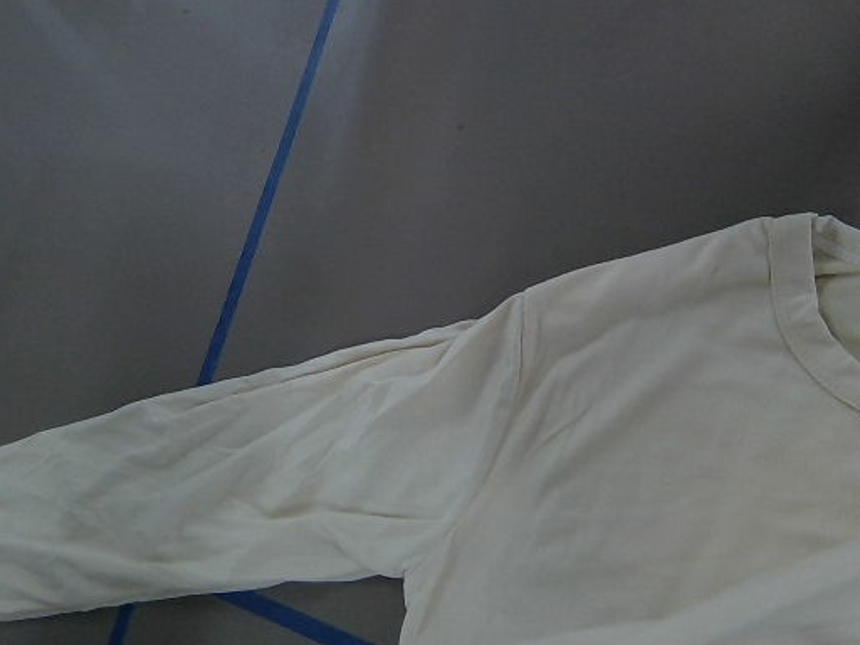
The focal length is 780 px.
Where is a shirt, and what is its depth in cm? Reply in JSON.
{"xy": [694, 419], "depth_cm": 35.4}
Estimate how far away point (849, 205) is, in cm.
35.5
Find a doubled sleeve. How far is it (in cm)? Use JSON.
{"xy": [331, 467], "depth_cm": 41.9}
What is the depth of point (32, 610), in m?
0.47
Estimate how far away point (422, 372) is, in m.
0.41
